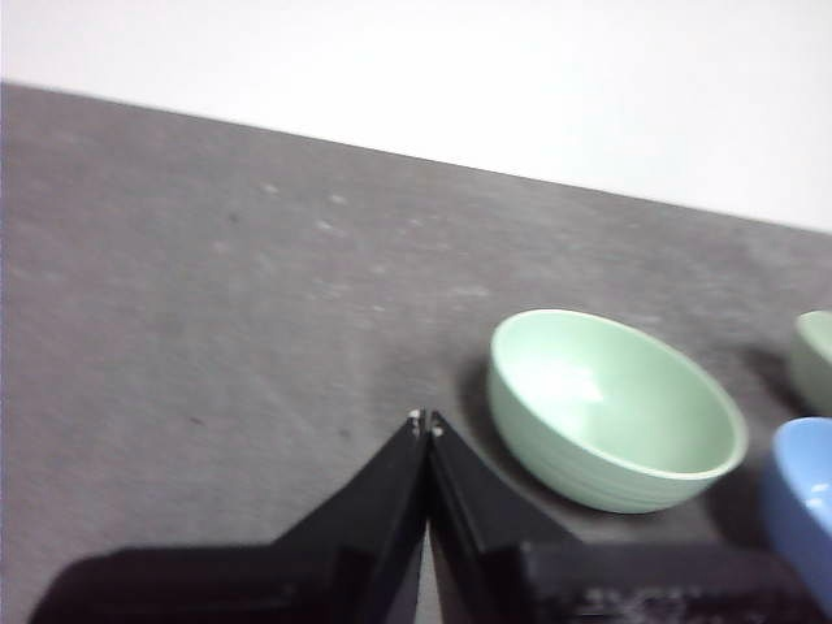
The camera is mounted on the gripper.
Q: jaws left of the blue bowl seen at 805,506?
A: Yes
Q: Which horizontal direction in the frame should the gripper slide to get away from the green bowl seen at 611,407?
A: left
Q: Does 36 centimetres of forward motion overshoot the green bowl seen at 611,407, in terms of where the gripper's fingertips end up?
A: Yes
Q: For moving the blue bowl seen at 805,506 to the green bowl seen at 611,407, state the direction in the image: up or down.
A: up
